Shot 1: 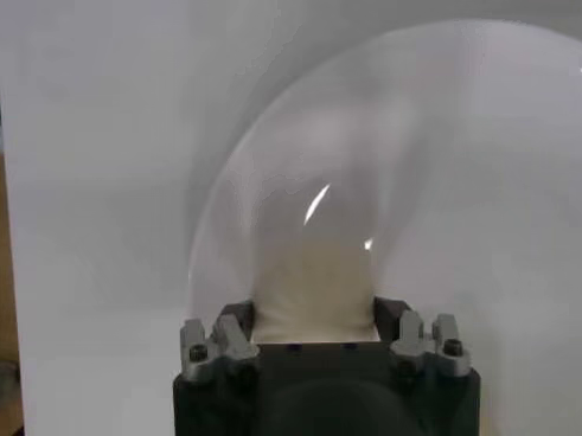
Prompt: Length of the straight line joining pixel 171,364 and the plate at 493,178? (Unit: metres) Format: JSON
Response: {"answer_m": 0.235}

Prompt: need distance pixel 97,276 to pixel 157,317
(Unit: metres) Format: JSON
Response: {"answer_m": 0.047}

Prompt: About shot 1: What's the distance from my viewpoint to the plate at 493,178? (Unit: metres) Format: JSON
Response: {"answer_m": 0.233}

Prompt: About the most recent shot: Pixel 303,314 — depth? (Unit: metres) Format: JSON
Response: {"answer_m": 0.228}

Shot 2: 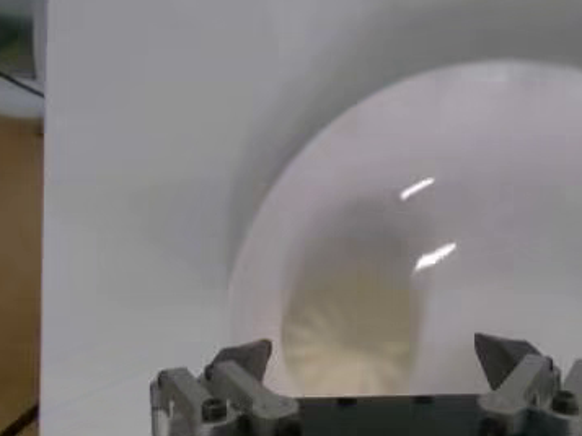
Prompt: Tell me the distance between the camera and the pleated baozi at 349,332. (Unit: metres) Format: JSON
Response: {"answer_m": 0.317}

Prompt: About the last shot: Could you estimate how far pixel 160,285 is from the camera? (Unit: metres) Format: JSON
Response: {"answer_m": 0.342}

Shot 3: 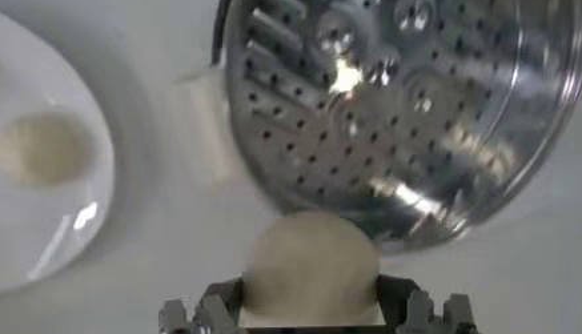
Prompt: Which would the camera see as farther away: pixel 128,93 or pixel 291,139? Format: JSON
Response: {"answer": "pixel 128,93"}

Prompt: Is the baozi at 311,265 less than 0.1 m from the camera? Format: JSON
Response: {"answer": false}

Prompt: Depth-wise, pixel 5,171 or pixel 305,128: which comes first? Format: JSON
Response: {"answer": "pixel 305,128"}

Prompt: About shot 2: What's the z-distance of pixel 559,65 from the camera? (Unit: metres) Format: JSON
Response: {"answer_m": 0.303}

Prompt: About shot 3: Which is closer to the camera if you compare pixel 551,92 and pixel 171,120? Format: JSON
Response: {"answer": "pixel 551,92"}

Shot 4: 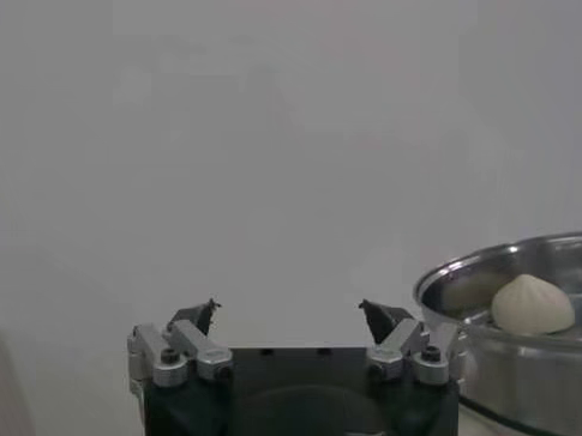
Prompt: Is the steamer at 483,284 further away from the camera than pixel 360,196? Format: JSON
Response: {"answer": false}

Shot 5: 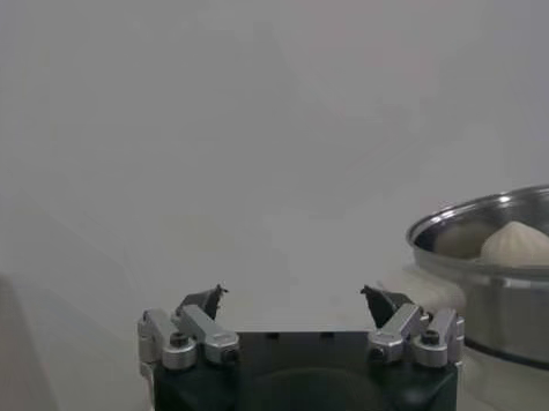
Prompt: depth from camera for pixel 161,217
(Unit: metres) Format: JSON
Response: {"answer_m": 0.638}

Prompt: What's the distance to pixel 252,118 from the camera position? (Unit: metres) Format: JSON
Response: {"answer_m": 0.621}

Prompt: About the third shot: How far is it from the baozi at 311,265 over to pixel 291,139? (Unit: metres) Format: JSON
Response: {"answer_m": 0.185}

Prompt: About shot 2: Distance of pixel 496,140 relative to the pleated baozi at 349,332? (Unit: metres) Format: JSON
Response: {"answer_m": 0.142}

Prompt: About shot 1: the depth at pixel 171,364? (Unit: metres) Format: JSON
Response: {"answer_m": 0.254}

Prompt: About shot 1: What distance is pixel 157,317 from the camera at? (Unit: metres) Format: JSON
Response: {"answer_m": 0.253}

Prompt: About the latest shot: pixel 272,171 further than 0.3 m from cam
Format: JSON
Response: {"answer": true}

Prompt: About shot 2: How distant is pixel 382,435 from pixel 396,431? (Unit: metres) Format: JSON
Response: {"answer_m": 0.005}

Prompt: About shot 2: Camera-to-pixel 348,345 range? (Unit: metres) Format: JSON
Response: {"answer_m": 0.317}

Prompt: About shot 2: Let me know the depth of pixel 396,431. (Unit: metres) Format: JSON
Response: {"answer_m": 0.149}

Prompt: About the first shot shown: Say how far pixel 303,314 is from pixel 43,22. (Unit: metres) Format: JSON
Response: {"answer_m": 0.238}

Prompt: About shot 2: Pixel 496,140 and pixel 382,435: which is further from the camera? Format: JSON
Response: {"answer": "pixel 496,140"}

